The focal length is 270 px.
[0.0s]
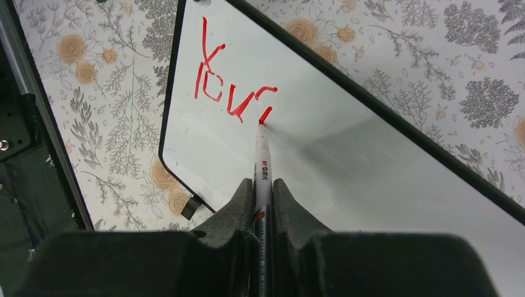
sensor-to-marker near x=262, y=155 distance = 0.156 meters
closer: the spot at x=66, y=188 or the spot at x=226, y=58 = the spot at x=226, y=58
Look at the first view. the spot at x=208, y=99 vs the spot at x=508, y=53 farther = the spot at x=508, y=53
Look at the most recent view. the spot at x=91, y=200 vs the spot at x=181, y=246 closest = the spot at x=181, y=246
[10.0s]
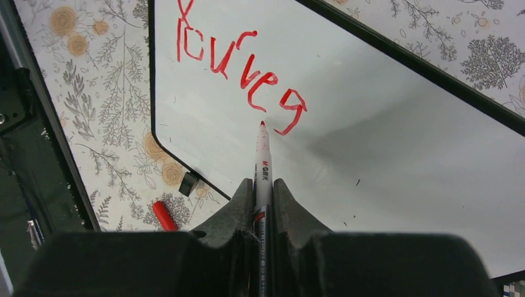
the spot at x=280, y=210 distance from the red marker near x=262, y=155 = 0.064 meters
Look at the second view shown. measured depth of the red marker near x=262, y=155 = 0.155 meters
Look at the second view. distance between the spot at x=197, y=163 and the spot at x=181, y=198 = 0.065 meters
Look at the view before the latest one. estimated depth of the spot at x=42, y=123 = 0.350 meters
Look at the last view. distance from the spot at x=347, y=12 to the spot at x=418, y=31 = 0.081 meters
